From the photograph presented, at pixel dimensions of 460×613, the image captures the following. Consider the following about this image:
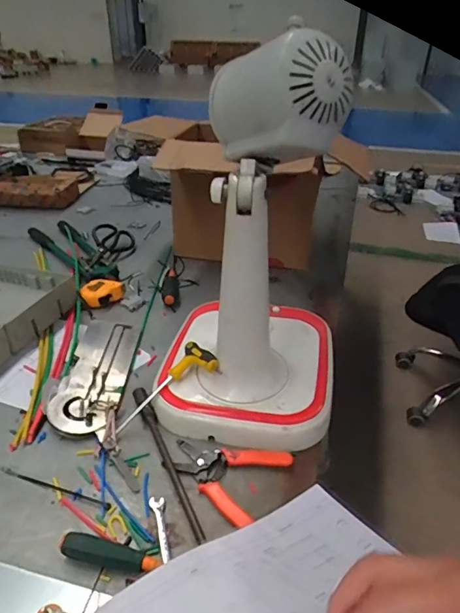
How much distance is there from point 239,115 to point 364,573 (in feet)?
1.444

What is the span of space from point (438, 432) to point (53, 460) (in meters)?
1.173

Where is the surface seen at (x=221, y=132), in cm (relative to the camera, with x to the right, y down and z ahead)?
(-1.0, -20.4, 51.4)

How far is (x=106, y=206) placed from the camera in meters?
1.355

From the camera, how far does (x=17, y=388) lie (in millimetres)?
662

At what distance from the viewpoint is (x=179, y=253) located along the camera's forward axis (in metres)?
1.050

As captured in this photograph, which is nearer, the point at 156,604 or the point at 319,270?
the point at 156,604

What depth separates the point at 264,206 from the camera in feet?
1.592

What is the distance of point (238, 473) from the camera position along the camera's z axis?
1.754ft

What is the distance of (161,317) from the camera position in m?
0.830

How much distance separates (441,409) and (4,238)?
4.418 ft

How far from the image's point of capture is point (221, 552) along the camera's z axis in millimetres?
418

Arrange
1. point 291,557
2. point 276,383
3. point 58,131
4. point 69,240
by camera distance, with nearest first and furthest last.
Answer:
point 291,557 → point 276,383 → point 69,240 → point 58,131

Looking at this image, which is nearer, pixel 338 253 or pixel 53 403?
pixel 53 403

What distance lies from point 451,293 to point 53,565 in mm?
1050

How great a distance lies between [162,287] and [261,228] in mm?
454

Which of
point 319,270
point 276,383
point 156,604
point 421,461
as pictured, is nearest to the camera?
point 156,604

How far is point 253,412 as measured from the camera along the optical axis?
1.832ft

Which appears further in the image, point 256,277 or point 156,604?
point 256,277

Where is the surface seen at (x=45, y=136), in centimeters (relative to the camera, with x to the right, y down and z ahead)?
(-76.7, -70.4, 182.1)

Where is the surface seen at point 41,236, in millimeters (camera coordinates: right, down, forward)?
(-473, -174, 1099)

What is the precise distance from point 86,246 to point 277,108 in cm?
76.4

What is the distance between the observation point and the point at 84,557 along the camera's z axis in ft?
1.418
